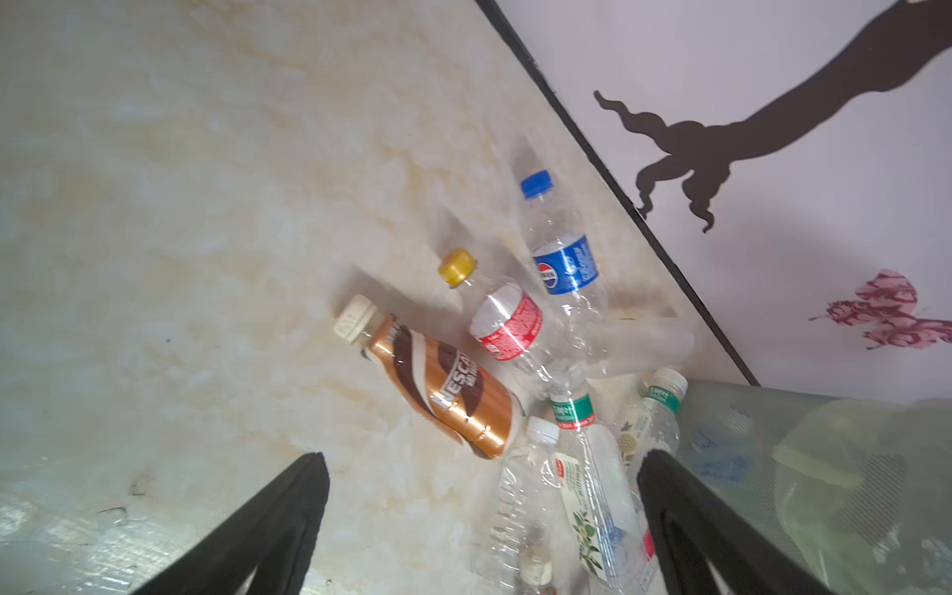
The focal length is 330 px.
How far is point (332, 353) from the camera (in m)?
0.260
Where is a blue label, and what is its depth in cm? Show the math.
Location: (566, 267)
Edges: (542, 279), (592, 257)
Size in the image = sqrt((592 - 542)^2 + (279 - 257)^2) = 55 px
Physical size ≈ 5.3 cm
Depth = focal length * physical size / size in the image = 330 * 5.3 / 55 = 31.8 cm
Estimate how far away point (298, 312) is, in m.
0.249
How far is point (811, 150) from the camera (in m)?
0.347
